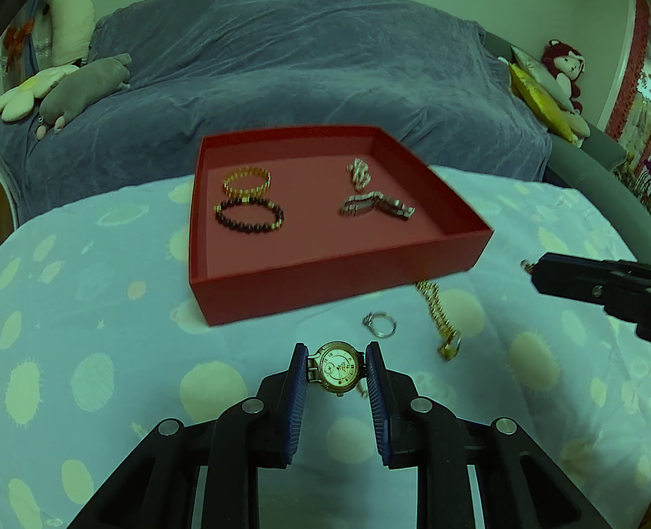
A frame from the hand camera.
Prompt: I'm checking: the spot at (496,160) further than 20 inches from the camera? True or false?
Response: true

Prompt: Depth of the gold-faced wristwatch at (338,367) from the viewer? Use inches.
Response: 4.7

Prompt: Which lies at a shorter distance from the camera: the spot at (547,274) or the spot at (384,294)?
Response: spot at (547,274)

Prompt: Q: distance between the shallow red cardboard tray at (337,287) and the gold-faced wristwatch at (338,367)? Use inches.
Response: 3.4

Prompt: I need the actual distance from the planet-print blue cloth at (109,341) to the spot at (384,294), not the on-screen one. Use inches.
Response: 8.9

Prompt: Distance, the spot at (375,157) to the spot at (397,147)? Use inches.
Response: 2.3

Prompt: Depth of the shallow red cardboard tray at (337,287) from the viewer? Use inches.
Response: 7.9

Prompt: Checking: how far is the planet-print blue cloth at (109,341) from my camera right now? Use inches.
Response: 6.5

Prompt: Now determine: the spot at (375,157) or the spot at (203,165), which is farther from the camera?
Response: spot at (375,157)

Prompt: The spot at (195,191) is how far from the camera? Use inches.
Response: 8.8

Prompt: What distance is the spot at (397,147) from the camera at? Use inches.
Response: 13.1

